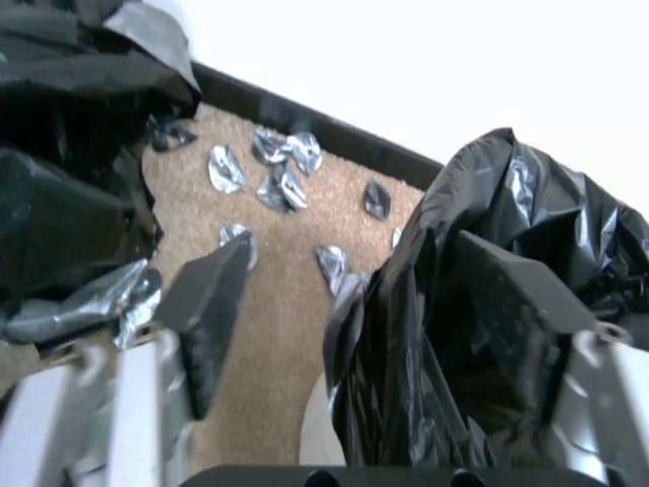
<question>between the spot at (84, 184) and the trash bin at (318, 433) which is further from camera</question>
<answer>The trash bin at (318, 433).</answer>
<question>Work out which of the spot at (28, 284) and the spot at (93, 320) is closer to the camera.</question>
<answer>The spot at (28, 284).</answer>
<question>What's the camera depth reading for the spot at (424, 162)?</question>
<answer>About 57.1 centimetres.</answer>
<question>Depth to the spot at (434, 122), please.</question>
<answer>About 51.9 centimetres.</answer>
